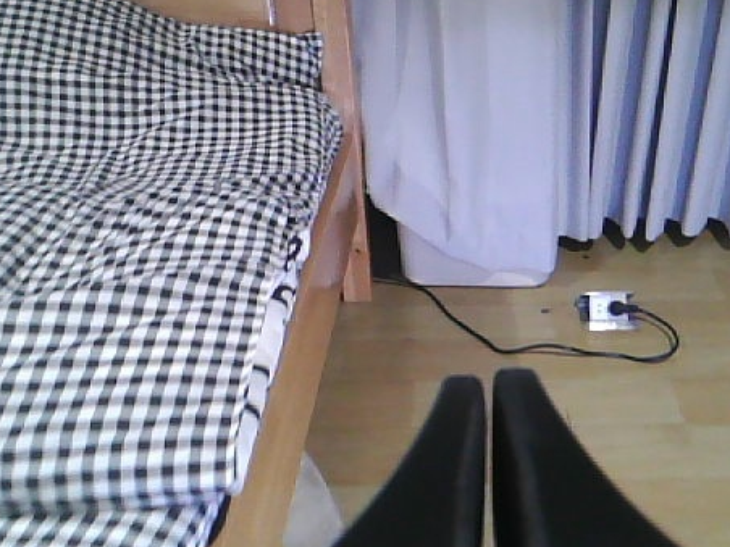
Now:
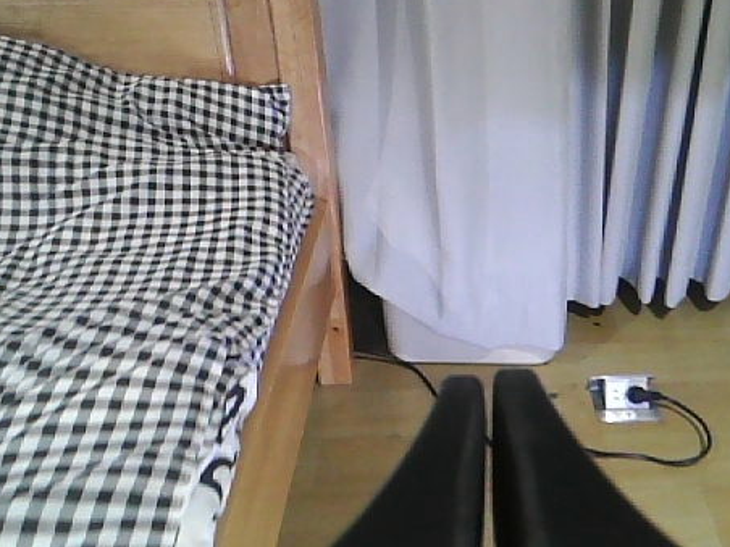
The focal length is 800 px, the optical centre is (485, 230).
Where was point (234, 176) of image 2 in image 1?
[280, 102]
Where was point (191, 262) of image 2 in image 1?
[251, 161]
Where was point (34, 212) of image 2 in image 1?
[121, 126]
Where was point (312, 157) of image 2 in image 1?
[340, 97]
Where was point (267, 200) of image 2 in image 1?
[307, 121]
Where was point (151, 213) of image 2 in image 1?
[214, 129]
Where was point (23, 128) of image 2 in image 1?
[109, 61]
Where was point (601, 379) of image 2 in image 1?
[587, 296]
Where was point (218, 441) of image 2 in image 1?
[285, 270]
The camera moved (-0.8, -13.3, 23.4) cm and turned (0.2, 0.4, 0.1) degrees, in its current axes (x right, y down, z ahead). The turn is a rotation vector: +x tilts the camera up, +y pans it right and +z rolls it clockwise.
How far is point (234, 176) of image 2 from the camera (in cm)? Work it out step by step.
Same point in image 1: (280, 102)
Lens distortion: small
Without the rotation = (280, 102) rotated by (-0.2, -0.4, -0.1) degrees = (274, 105)
Disparity in y = 105 - 176 = -71 px
Pixels from centre = 105 - 230 = -125 px
Depth = (focal length × move down - pixels from centre × move ahead) / disparity = (800 × (-13.3) - (-125) × 23.4) / (-71) = (-10640 - (-2925)) / (-71) = -7715 / (-71) = 108.7 cm
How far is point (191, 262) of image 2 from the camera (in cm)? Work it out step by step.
Same point in image 1: (251, 161)
Lens distortion: small
Without the rotation = (251, 161) rotated by (-0.2, -0.4, -0.1) degrees = (245, 164)
Disparity in y = 164 - 262 = -98 px
Pixels from centre = 164 - 230 = -66 px
Depth = (focal length × move down - pixels from centre × move ahead) / disparity = (800 × (-13.3) - (-66) × 23.4) / (-98) = (-10640 - (-1544.4)) / (-98) = -9095.6 / (-98) = 92.8 cm
